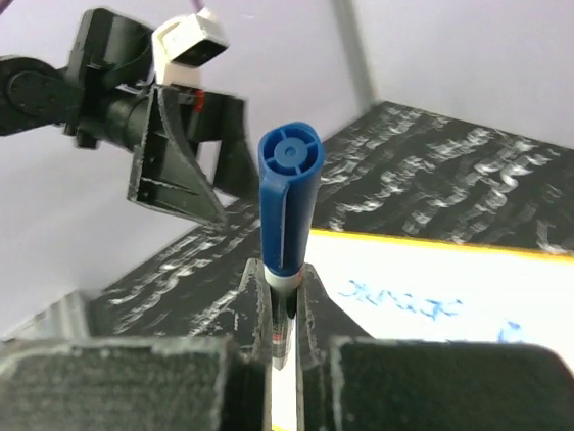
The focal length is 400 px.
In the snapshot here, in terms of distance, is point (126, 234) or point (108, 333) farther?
point (126, 234)

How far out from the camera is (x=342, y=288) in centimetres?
39.0

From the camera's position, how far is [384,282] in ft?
1.201

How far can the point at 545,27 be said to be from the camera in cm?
52.3

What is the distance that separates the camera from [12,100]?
33.1cm

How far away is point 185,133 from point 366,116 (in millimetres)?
569

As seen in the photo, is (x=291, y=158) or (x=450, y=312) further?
(x=450, y=312)

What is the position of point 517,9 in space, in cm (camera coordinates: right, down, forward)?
(31.5, -28.1, 54.1)

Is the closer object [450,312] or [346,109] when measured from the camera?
[450,312]

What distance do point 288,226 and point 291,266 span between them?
21 mm

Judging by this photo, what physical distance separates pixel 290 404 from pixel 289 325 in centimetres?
30.8

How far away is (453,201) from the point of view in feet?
1.941

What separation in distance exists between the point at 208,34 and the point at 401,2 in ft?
1.627

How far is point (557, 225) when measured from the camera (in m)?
0.499

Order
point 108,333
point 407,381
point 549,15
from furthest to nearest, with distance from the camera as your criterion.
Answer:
point 108,333, point 549,15, point 407,381

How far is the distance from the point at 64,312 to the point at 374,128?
0.686m

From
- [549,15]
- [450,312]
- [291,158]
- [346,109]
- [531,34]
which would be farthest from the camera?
[346,109]

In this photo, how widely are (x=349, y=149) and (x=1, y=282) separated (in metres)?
0.673

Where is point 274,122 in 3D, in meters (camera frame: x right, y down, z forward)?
(-0.026, -0.192, 0.825)

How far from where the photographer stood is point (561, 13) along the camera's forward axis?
499 millimetres

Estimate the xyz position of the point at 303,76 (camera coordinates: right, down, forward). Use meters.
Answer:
(0.034, -0.283, 0.816)

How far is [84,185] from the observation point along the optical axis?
27.16 inches

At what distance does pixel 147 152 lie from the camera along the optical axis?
12.83 inches
